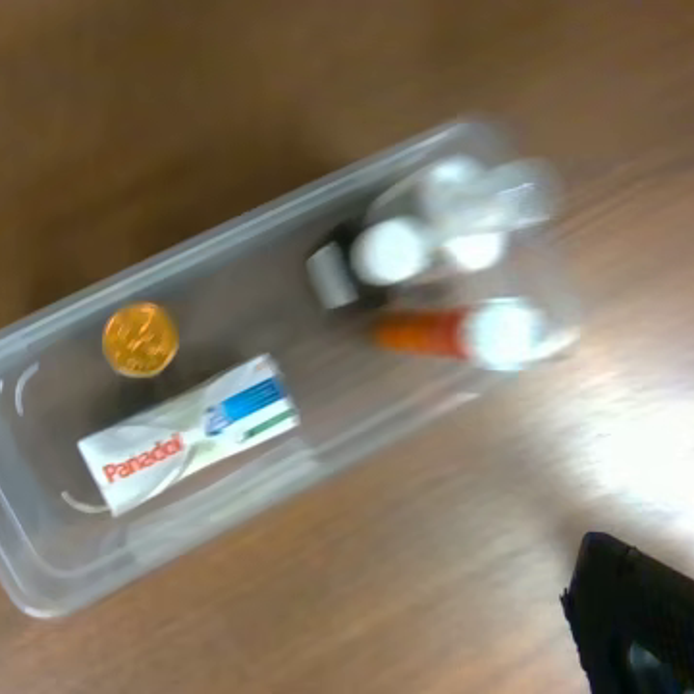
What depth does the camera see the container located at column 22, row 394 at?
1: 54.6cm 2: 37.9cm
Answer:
2
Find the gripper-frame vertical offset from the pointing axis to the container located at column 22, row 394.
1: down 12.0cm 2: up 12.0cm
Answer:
1
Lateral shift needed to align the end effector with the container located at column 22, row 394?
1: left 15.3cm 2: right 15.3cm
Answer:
1
